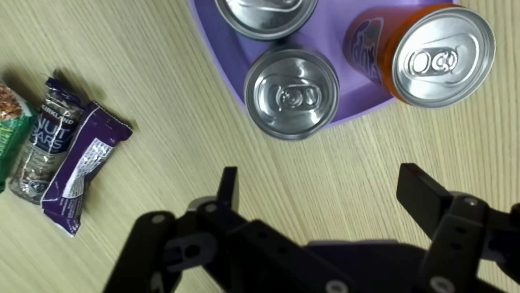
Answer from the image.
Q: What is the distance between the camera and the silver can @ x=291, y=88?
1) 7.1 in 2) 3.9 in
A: 1
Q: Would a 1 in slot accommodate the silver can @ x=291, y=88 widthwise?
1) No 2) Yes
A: 1
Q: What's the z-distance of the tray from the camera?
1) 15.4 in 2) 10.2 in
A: 2
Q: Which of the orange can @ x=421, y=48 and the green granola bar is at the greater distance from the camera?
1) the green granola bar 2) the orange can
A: 1
